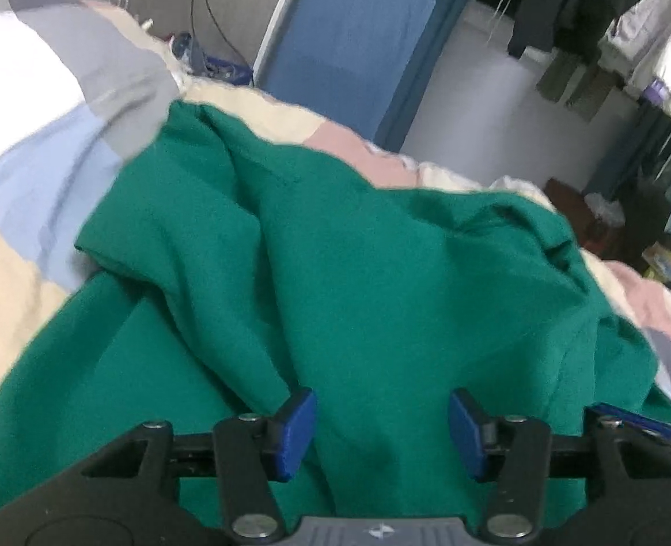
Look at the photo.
foreground pick, the spot at column 257, row 62 vs the spot at column 603, row 141 ... The spot at column 257, row 62
the spot at column 428, row 497 / the spot at column 567, row 142 distance ... 2.28 m
viewer distance to the spot at column 475, row 89 ... 1.91 m
camera range to the spot at column 408, row 75 ... 1.80 m
the spot at column 475, row 89 to the spot at column 603, row 141 dist ... 0.77 m
the spot at column 567, row 142 depth (from camera) ... 1.97 m
